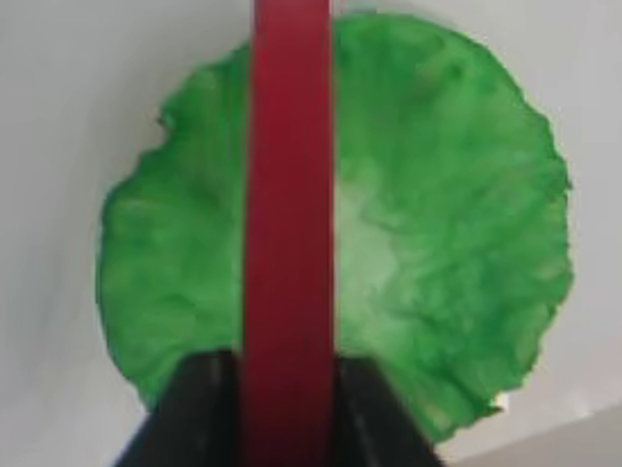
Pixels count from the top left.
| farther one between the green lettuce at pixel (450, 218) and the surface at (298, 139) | The green lettuce at pixel (450, 218). |
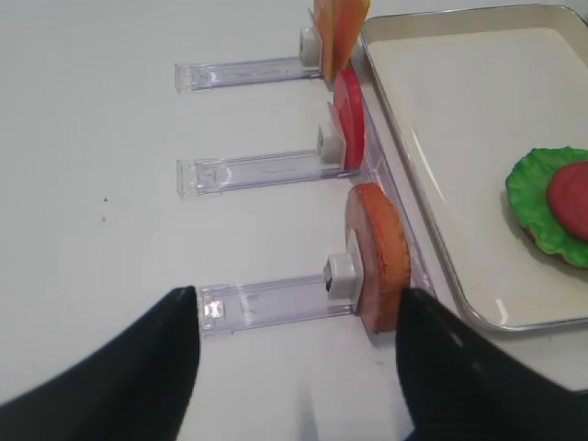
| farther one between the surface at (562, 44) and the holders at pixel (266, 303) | The surface at (562, 44). |
